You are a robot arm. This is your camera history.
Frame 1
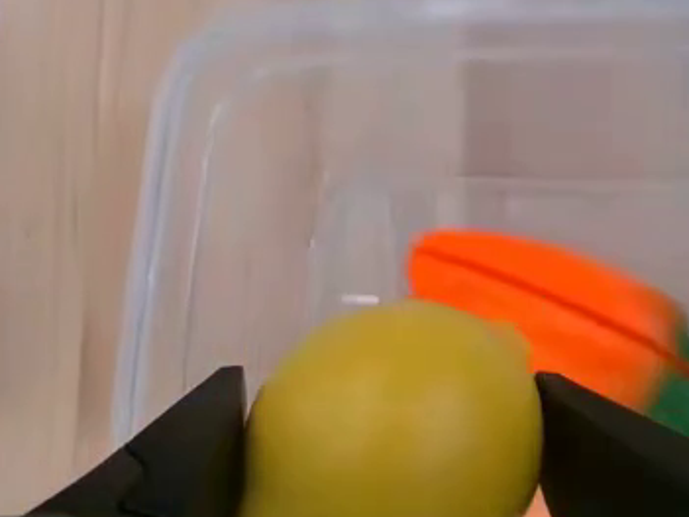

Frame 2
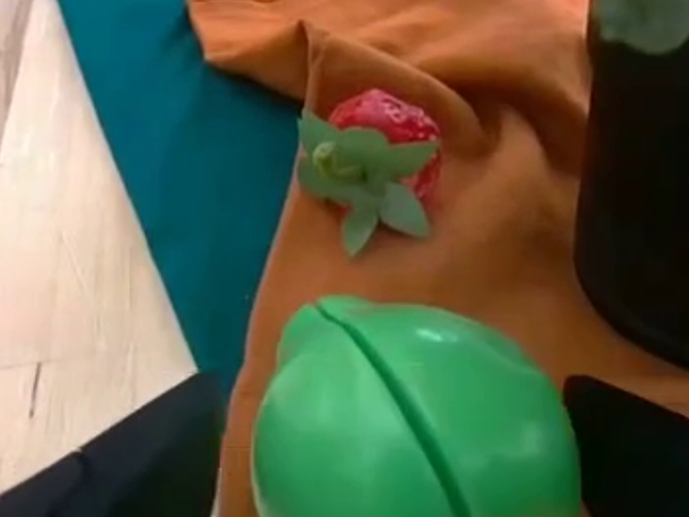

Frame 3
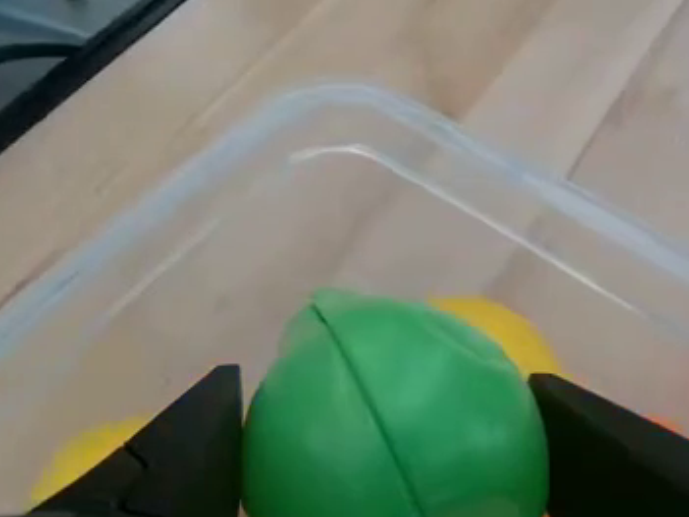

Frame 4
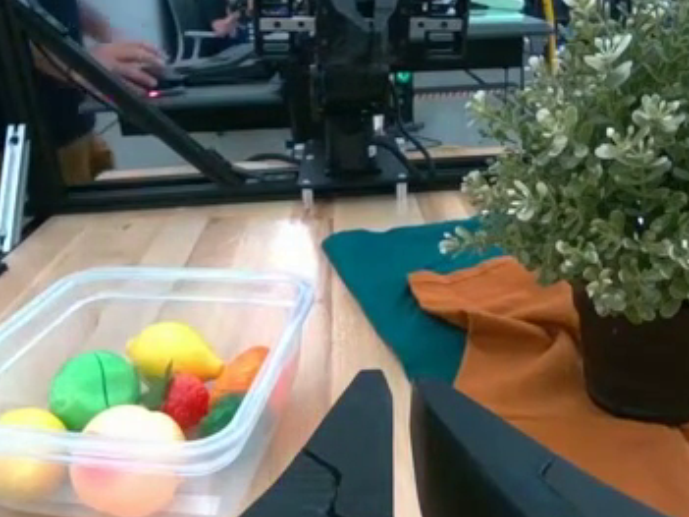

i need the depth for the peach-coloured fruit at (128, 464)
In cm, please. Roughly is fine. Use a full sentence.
By my estimate, the peach-coloured fruit at (128, 464) is 26 cm from the camera.
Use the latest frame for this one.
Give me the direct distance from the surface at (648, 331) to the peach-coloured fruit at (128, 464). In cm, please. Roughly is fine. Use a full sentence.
The distance from the surface at (648, 331) to the peach-coloured fruit at (128, 464) is 25 cm.
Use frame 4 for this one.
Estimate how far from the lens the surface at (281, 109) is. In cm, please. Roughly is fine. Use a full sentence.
The distance from the camera to the surface at (281, 109) comes out to 108 cm.
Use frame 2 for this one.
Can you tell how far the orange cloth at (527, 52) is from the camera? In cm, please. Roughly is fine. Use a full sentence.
The distance from the camera to the orange cloth at (527, 52) comes out to 19 cm.
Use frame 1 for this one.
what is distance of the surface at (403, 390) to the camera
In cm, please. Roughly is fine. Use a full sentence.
The picture puts the surface at (403, 390) at a depth of 9 cm.
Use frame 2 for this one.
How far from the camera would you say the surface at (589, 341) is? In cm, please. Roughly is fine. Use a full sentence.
The range from the camera to the surface at (589, 341) is 14 cm.
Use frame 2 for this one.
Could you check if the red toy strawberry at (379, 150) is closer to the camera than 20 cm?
Yep
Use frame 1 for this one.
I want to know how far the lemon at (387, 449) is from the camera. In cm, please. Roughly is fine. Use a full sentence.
Along the camera's viewing axis, the lemon at (387, 449) is 9 cm out.
